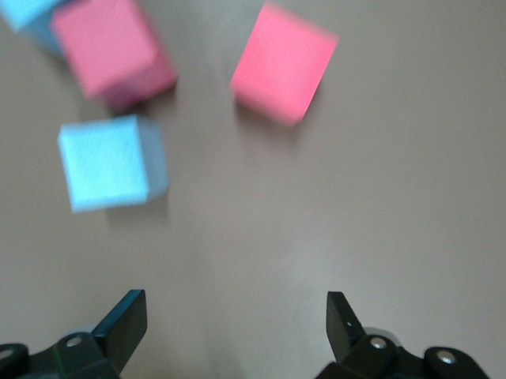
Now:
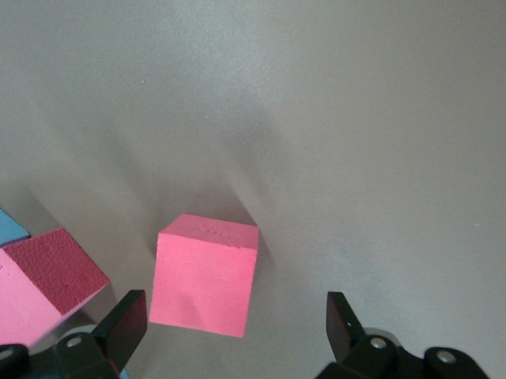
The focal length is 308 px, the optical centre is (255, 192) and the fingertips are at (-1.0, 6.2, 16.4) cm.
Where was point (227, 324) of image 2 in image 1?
[294, 101]
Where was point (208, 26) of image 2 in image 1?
out of view
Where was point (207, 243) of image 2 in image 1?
[298, 26]
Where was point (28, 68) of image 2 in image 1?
out of view
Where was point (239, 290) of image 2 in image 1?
[312, 75]
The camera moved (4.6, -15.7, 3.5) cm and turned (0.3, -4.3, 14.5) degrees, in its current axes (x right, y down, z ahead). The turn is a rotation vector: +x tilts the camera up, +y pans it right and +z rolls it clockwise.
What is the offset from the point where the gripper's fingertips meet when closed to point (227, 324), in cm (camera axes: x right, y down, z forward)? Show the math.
Match in image 1: (294, 101)
Lens distortion: small
With the camera's turn undone = (294, 101) rotated by (-0.3, 4.3, -14.5) degrees = (293, 92)
Parallax in y = 92 − 324 = -232 px
Pixels from centre = 92 − 192 = -100 px
Depth = (focal length × move down − pixels from centre × move ahead) ÷ parallax = (308 × (-15.7) − (-100) × 3.5) ÷ (-232) = (-4835.6 − (-350)) ÷ (-232) = -4485.6 ÷ (-232) = 19.3 cm
Right of the camera = (x − centre x) × depth ÷ focal length = (227 − 255) × 19.3 ÷ 308 = -1.8 cm
Down from the camera = (y − centre y) × depth ÷ focal length = (324 − 192) × 19.3 ÷ 308 = 8.3 cm
Offset = (right, down, depth) − fingertips = (-1.8, 8.3, 19.3) − (-1.0, 6.2, 16.4) = (-0.8, 2.1, 2.9) cm
Between the fingers? no
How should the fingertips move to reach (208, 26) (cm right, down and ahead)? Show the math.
Match in image 1: out of view, so can't triangulate
Depth ≈ 22.7 cm
Right of the camera ≈ -3.5 cm
Down from the camera ≈ -12.4 cm
Offset = (right, down, depth) − fingertips = (-3.5, -12.4, 22.7) − (-1.0, 6.2, 16.4) = (-2.5, -18.6, 6.3) cm
Between the fingers? no
